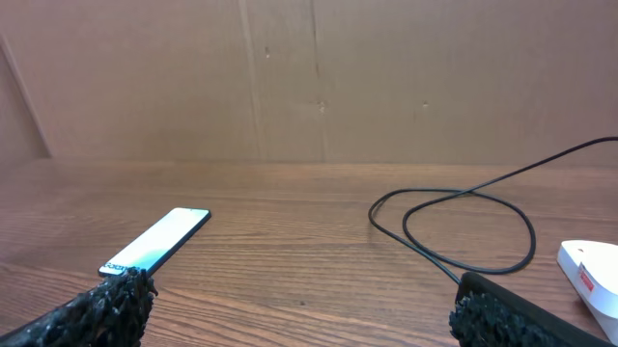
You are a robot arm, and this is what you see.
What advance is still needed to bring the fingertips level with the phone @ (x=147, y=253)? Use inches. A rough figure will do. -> 10 inches
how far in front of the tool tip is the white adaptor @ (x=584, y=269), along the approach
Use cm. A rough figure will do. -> 14 centimetres
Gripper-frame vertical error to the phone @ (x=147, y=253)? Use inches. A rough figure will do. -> 8 inches down
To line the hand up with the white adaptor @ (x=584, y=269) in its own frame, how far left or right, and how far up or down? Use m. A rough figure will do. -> 0.24 metres to the right, 0.12 metres down
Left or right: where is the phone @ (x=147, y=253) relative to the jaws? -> Left
